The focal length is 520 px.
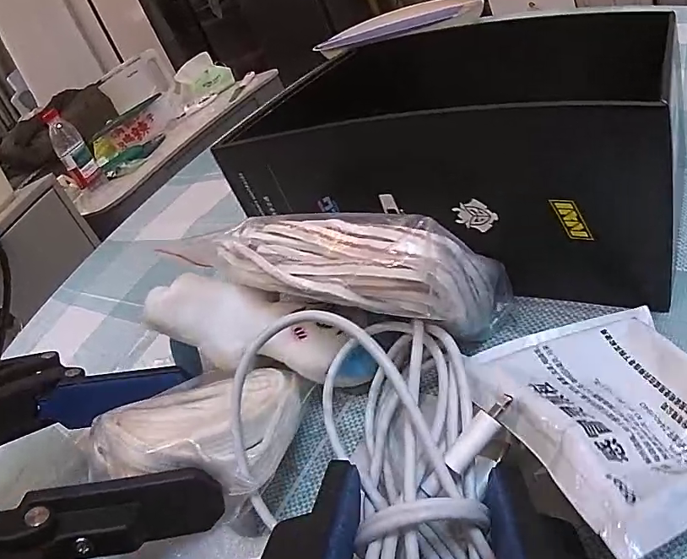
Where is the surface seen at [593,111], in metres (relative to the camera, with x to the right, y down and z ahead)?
(0.064, -0.047, 0.121)

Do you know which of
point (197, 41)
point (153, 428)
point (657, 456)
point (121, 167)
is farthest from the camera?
point (197, 41)

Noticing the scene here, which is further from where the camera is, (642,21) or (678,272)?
(642,21)

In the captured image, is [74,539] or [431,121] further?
[431,121]

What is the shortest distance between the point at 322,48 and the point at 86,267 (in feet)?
1.117

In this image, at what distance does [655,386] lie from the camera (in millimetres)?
111

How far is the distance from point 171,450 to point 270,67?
9.017 feet

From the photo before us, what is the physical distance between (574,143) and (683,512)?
99 millimetres

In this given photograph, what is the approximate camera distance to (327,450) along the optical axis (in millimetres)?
160

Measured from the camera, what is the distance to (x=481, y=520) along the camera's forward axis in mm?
98

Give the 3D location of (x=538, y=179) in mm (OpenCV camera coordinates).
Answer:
(57, -31, 145)

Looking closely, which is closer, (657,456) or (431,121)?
(657,456)

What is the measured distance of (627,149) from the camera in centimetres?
12.2

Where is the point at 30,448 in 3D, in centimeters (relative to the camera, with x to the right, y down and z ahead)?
(-18.0, 8.6, 24.2)

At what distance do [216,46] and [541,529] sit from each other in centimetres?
316.7

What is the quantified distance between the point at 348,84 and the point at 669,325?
0.207 metres

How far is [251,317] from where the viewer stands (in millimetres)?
173

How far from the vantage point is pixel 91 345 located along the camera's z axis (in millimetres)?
294

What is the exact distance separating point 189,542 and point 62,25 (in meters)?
3.943

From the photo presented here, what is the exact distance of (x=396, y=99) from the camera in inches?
11.25

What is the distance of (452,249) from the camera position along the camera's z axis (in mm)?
140

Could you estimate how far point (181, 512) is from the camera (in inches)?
4.69

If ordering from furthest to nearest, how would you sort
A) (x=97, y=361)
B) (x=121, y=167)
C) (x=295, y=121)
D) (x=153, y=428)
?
1. (x=121, y=167)
2. (x=97, y=361)
3. (x=295, y=121)
4. (x=153, y=428)
